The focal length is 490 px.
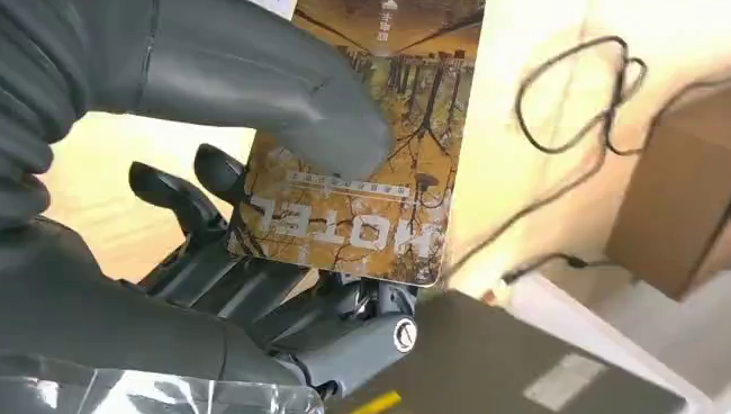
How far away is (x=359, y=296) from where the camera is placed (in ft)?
0.414

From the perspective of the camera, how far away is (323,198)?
0.128 meters

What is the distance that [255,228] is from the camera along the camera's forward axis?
0.130 meters

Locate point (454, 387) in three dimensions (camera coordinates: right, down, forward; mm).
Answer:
(77, 155, 407)

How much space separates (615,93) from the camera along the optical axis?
21.76 inches

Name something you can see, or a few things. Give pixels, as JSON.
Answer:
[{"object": "brown printed hotel card", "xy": [422, 115]}]

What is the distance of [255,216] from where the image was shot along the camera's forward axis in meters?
0.130

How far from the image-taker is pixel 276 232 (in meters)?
0.129

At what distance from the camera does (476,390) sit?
39.8 centimetres

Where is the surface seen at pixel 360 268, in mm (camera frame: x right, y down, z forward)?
(-1, 16, 123)

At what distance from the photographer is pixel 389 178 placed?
126 mm
